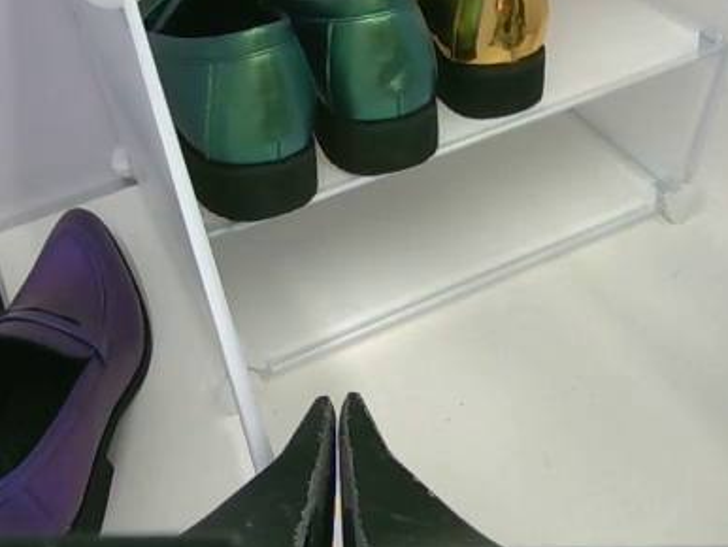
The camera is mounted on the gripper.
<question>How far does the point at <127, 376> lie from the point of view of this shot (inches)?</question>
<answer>20.5 in.</answer>
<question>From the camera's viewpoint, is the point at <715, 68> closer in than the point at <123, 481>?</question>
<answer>No.</answer>
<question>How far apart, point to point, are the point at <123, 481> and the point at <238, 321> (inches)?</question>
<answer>6.0 in.</answer>
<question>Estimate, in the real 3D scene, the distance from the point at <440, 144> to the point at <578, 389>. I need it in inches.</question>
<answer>8.0 in.</answer>
